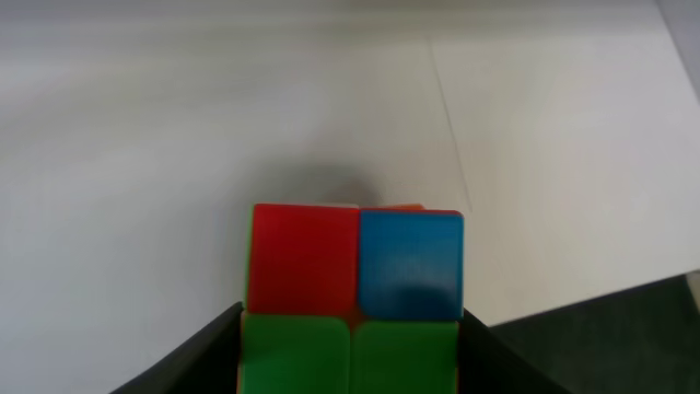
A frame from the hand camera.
**In 3D, how far are the fingertips from the cube at <351, 263>? Report lengths in centimeters.**
1.8

